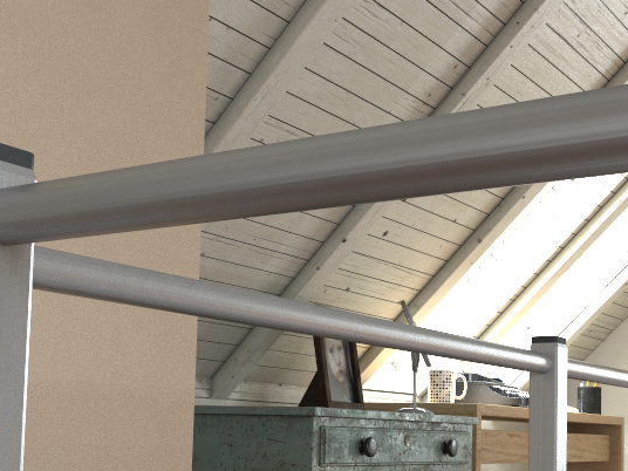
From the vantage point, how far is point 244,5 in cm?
193

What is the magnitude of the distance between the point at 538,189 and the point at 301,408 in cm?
120

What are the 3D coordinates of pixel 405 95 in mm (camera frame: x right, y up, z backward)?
(210, 316, -2409)

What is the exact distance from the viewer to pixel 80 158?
1.34 metres

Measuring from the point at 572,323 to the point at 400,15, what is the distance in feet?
7.26

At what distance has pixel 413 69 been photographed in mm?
2360

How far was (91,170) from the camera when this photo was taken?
1357 mm

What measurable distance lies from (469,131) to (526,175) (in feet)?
0.07

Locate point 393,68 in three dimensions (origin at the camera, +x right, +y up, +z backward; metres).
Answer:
(0.17, 0.36, -2.31)

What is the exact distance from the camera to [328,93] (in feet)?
7.36

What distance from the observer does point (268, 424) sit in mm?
2226

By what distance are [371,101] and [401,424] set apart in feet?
2.52

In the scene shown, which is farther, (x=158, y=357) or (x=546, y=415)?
(x=158, y=357)

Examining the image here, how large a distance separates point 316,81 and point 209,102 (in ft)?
0.86

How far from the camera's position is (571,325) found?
409cm

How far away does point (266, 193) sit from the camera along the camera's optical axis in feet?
1.11

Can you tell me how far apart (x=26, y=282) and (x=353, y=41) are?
181cm

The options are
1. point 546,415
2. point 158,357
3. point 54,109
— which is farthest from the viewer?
point 158,357

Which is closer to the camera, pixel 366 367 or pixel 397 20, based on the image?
pixel 397 20

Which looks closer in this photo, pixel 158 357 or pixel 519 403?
pixel 158 357

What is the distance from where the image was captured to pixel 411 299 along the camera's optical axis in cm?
314

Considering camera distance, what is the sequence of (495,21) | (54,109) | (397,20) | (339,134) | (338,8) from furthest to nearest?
(495,21) > (397,20) > (338,8) > (54,109) > (339,134)

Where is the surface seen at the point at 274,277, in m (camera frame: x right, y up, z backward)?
(-0.10, -0.11, -2.60)
